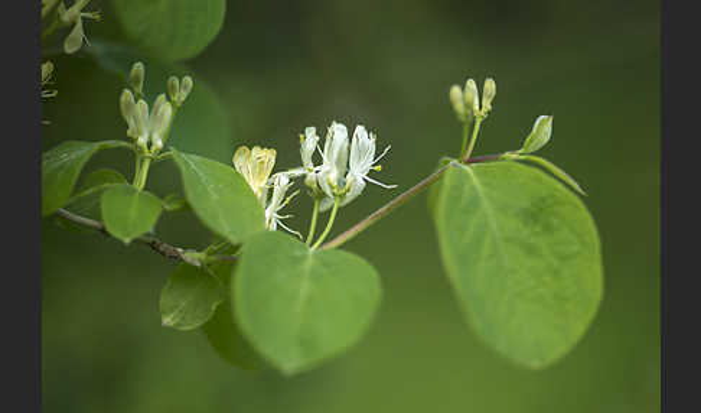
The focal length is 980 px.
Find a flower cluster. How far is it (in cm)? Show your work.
Pixel: (318, 178)
Endpoints: (248, 184), (388, 149)
Span in pixels = sqrt((388 - 248)**2 + (184 - 149)**2) = 144 px
Real span ~ 3.7 cm
Depth = focal length * real span / span in pixels = 980 * 3.7 / 144 = 25.2 cm
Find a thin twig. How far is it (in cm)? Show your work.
Pixel: (221, 257)
Endpoints: (65, 218), (498, 158)
Span in pixels = sqrt((498 - 65)**2 + (218 - 158)**2) = 437 px
Real span ~ 10.7 cm
Depth = focal length * real span / span in pixels = 980 * 10.7 / 437 = 24.0 cm
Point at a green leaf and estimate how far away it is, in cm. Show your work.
Pixel: (519, 259)
Endpoints: (476, 165), (563, 354)
Span in pixels = sqrt((563 - 476)**2 + (354 - 165)**2) = 208 px
Real span ~ 4.5 cm
Depth = focal length * real span / span in pixels = 980 * 4.5 / 208 = 21.2 cm
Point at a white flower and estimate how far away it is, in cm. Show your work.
Pixel: (354, 168)
Endpoints: (325, 210), (371, 133)
Span in pixels = sqrt((371 - 325)**2 + (210 - 133)**2) = 90 px
Real span ~ 2.3 cm
Depth = focal length * real span / span in pixels = 980 * 2.3 / 90 = 25.0 cm
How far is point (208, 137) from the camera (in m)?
0.334
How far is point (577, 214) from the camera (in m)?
0.224
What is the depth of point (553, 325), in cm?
21.1
